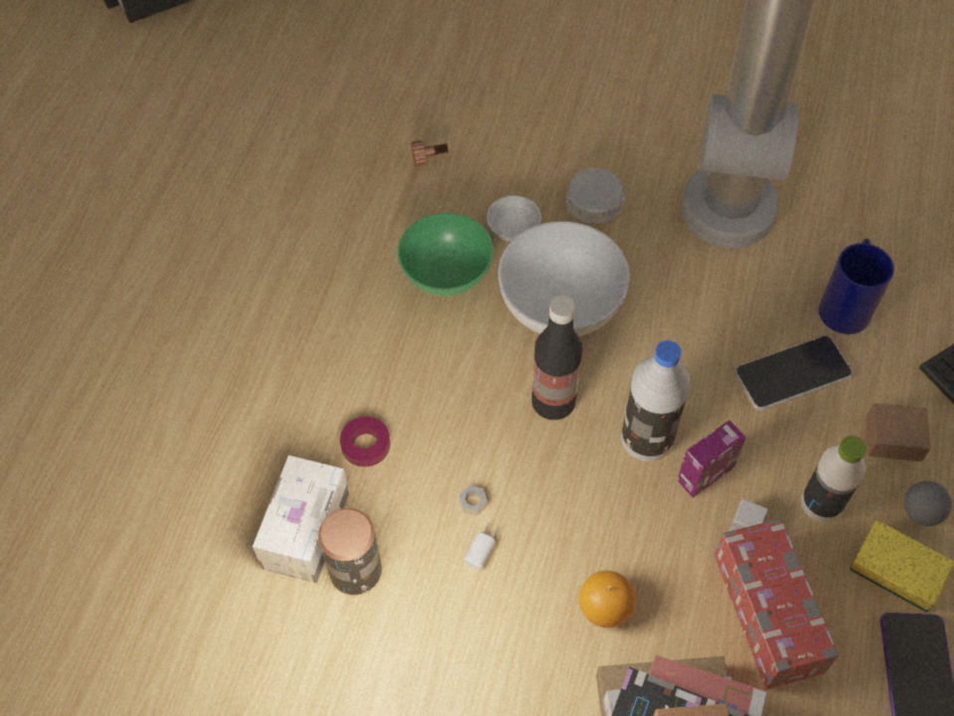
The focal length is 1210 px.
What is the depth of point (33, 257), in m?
1.771
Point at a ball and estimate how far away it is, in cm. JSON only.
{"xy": [927, 503], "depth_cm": 149.9}
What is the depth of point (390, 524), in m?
1.548
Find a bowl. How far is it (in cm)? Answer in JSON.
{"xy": [563, 271], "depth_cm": 173.8}
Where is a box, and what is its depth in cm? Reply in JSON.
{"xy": [711, 458], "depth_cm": 149.4}
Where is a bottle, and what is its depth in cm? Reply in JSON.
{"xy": [655, 404], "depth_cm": 146.2}
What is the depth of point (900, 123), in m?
1.891
